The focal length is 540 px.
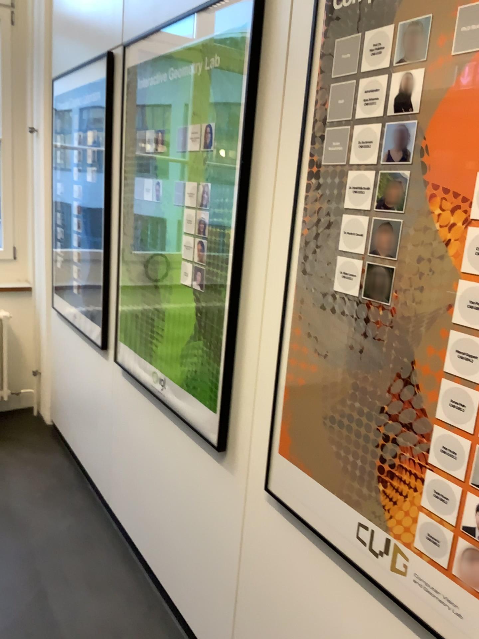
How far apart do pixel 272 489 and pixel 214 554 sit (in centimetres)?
50

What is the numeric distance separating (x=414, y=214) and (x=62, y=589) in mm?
2033

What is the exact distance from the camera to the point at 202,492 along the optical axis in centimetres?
181

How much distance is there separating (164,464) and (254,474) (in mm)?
647

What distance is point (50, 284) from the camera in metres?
3.42

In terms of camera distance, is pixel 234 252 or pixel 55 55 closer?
pixel 234 252

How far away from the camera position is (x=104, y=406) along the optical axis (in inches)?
104

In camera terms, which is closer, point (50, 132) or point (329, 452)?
point (329, 452)

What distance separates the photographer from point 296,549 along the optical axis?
53.7 inches

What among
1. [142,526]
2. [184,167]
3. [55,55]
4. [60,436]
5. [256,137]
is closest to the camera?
[256,137]

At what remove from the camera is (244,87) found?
1418mm

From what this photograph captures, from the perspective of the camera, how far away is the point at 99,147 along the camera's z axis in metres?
2.43

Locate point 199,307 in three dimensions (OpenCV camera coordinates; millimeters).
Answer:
(-123, -17, 1688)

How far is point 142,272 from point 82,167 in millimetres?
880

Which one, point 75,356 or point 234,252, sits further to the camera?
point 75,356

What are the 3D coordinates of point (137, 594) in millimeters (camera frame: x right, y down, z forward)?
(-407, 1130, 2150)

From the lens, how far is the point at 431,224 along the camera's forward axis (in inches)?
37.2

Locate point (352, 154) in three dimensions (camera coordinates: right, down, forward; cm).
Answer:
(23, -32, 110)

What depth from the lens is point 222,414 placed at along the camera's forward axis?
5.43 ft

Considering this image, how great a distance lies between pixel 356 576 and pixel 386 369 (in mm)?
490

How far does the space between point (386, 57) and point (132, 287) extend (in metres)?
1.44

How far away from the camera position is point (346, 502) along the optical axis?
1.17 meters

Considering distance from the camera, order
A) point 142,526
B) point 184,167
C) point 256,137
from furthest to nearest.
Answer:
1. point 142,526
2. point 184,167
3. point 256,137
